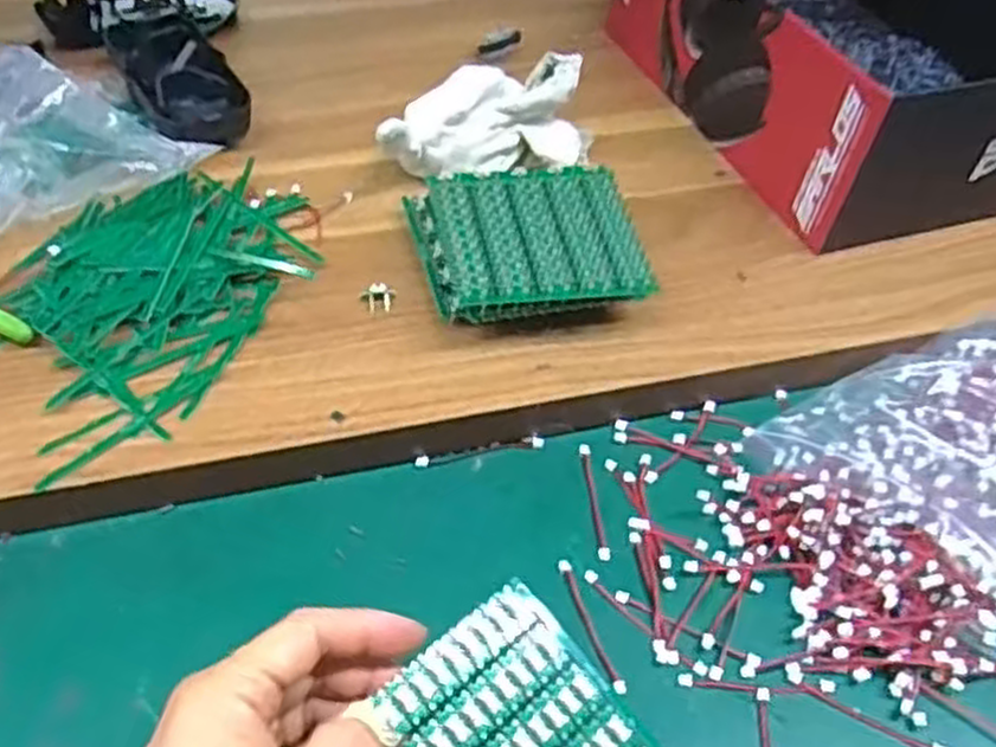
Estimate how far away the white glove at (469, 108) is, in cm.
48.6
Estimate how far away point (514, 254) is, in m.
0.418
